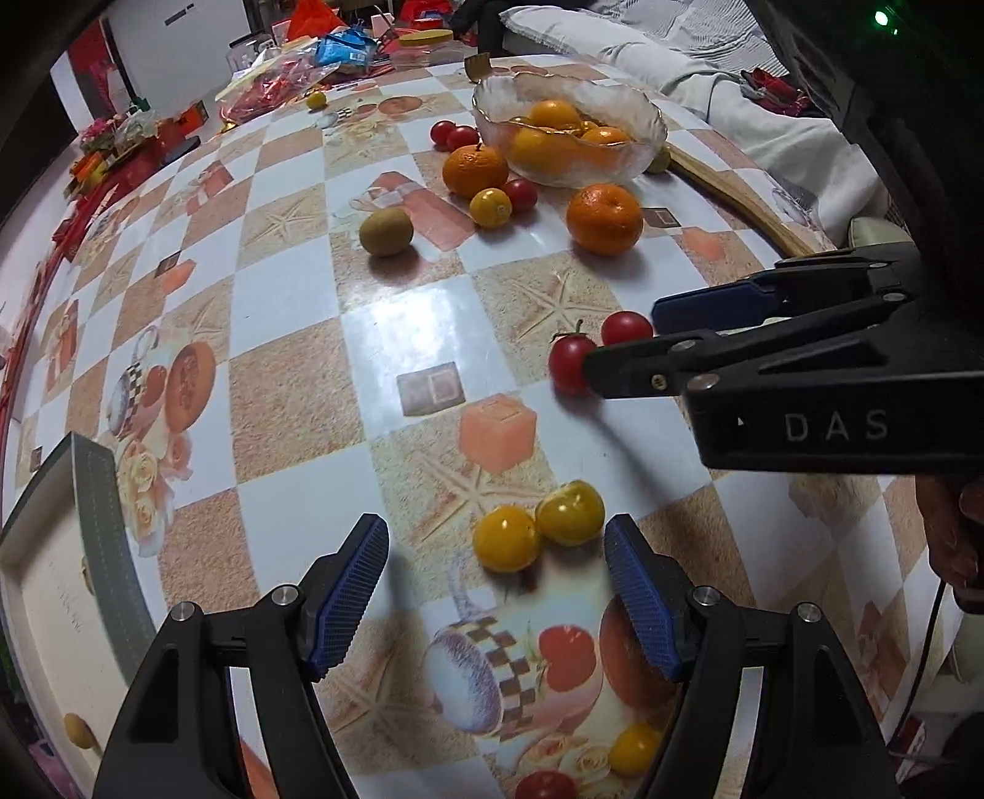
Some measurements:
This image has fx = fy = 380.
In a horizontally flipped copy of this photo, which side would the red stemmed tomato at (565,359) be on compared with the kiwi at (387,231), right or left?
=> left
Would it be a mistake to describe the red stemmed tomato at (565,359) as being to the left of the kiwi in this photo?
=> yes
Measuring distance in pixels from the image's bottom edge, which of the kiwi or the yellow tomato at (503,536) is farther?
=> the kiwi
